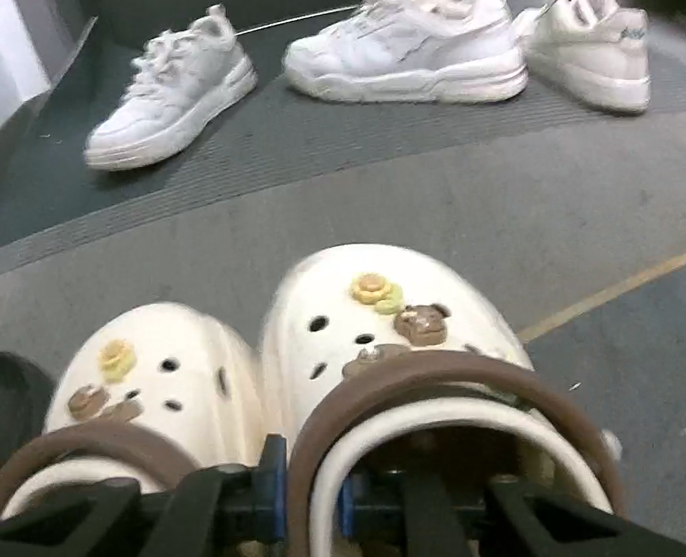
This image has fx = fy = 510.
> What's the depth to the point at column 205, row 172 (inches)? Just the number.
18.8
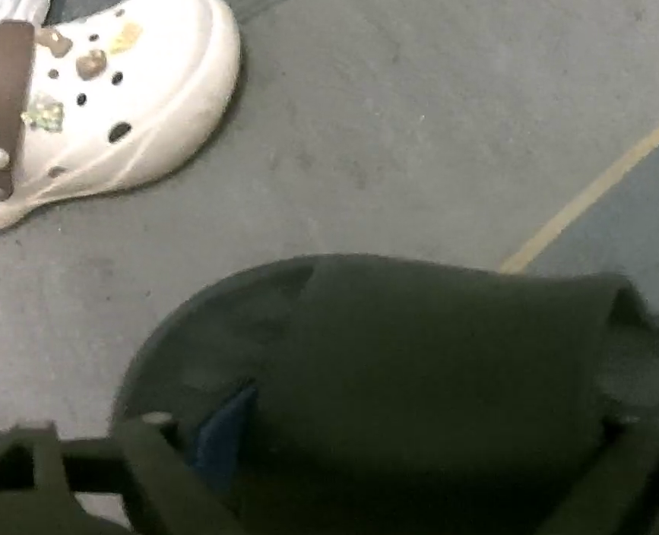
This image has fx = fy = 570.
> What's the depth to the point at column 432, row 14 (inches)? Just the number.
12.3
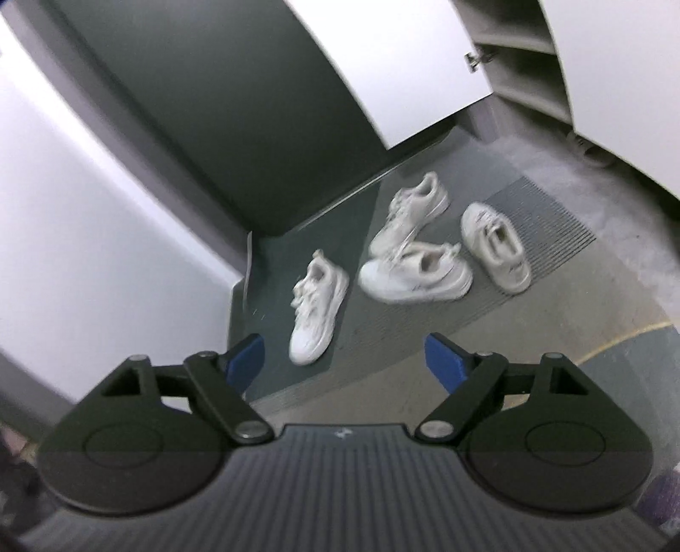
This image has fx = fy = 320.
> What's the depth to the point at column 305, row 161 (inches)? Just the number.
41.3
